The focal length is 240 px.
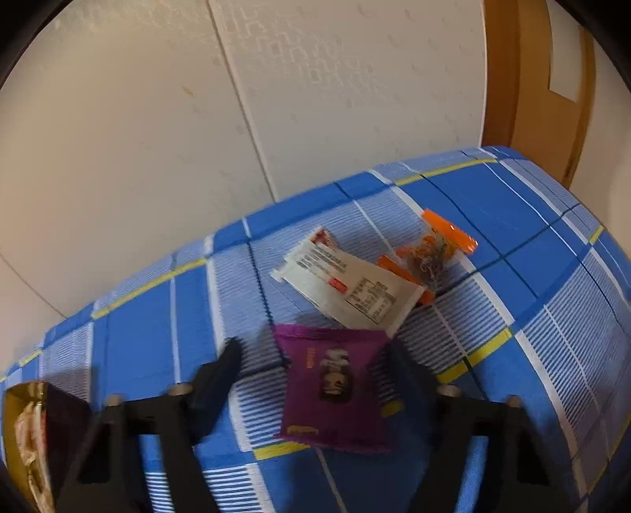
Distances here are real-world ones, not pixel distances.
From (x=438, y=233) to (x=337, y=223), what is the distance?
79 mm

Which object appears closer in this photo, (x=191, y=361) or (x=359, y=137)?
(x=191, y=361)

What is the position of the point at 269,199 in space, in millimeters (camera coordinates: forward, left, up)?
(259, 50, 86)

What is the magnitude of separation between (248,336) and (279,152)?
182mm

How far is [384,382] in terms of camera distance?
0.378ft

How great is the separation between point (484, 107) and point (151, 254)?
1.725 ft

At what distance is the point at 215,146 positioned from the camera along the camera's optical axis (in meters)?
0.193

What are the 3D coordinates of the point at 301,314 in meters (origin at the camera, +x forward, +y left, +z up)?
(0.148, 0.008, -0.024)

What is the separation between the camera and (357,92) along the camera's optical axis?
0.198 meters

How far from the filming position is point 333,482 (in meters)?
0.087

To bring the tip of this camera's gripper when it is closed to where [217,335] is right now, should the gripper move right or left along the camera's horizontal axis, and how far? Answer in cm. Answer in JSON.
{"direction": "left", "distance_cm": 6.4}

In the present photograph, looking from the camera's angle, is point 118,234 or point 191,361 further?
point 118,234

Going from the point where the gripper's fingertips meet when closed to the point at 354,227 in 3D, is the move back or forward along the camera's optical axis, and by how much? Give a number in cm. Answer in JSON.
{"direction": "forward", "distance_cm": 5.2}

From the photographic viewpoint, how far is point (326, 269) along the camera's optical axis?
15.0cm

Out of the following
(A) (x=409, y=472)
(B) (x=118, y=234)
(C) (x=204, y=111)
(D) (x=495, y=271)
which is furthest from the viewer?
(B) (x=118, y=234)

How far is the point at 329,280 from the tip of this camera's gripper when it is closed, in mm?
37

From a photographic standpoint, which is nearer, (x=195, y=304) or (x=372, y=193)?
(x=195, y=304)

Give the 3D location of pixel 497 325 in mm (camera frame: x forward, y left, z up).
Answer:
(116, -113, -31)

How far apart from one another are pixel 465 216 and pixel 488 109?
0.940ft

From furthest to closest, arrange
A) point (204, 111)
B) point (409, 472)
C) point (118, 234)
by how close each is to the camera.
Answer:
point (118, 234) → point (204, 111) → point (409, 472)

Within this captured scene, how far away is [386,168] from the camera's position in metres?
0.225

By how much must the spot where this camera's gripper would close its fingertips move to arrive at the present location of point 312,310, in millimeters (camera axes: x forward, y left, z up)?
(18, 1, 13)

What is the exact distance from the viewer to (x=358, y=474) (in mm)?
88

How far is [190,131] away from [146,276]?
0.147 metres

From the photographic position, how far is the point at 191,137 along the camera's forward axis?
176mm

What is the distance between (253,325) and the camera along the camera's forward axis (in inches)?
5.89

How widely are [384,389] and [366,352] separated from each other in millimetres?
29
